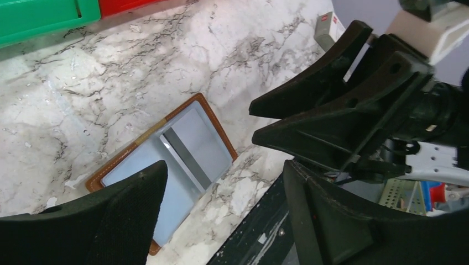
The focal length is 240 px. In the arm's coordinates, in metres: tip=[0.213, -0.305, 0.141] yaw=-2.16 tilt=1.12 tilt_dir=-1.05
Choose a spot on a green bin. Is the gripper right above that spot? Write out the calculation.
Green bin: at (31, 17)
Where the gripper would land: (140, 159)
Offset right in the picture ≈ -0.092 m
Offset up in the picture ≈ 0.098 m
Picture right, in the arm's axes = (cos(yaw), sin(yaw)) = (cos(-2.16), sin(-2.16)) = (-0.556, -0.831)
Picture up, in the arm's axes = (-sin(yaw), cos(yaw)) = (0.831, -0.556)
Move = offset right × picture right + offset up × picture up = -0.092 × (-0.556, -0.831) + 0.098 × (0.831, -0.556) = (0.133, 0.022) m
Target = tip + move = (0.213, -0.305) + (0.133, 0.022) = (0.346, -0.283) m
Distance to move = √(0.133² + 0.022²) = 0.135 m
Lined up (within 0.02 m)? 0.135 ≥ 0.02, so no
